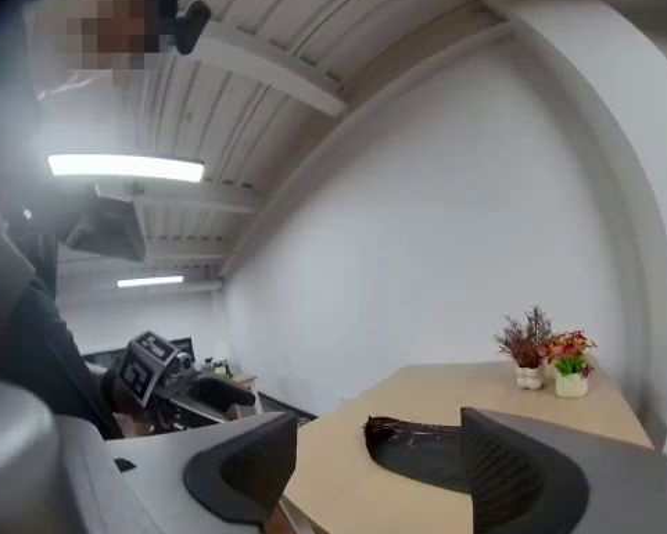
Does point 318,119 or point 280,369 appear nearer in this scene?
point 318,119

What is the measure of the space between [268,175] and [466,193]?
88.39 inches

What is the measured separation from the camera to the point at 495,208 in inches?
34.17

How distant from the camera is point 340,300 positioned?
66.01 inches

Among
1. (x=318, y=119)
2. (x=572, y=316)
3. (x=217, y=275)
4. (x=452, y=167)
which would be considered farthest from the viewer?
(x=217, y=275)

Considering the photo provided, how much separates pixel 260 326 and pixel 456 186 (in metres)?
2.837

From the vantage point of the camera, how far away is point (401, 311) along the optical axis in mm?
1254

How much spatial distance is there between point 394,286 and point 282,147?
1.960 metres

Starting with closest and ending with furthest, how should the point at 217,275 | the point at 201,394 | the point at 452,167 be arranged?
1. the point at 201,394
2. the point at 452,167
3. the point at 217,275

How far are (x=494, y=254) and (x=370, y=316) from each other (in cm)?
90.1

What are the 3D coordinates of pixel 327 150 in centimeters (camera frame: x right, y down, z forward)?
(-8.1, -107.7, 188.4)

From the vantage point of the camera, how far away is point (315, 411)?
1930mm

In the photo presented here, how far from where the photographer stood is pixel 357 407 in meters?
0.735

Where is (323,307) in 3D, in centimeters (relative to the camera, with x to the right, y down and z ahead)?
(-9.1, 34.9, 182.9)

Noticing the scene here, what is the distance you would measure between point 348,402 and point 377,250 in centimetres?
97.4

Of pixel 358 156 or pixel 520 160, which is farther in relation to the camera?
pixel 358 156

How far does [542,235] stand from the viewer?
2.256ft

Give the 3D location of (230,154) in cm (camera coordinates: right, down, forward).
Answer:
(-113.3, -122.2, 216.7)

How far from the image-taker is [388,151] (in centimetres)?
138.6

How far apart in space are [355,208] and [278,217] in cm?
122.6

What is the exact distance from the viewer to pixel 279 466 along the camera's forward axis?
0.207 ft

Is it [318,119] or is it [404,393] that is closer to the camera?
[404,393]

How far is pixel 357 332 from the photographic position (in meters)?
1.531
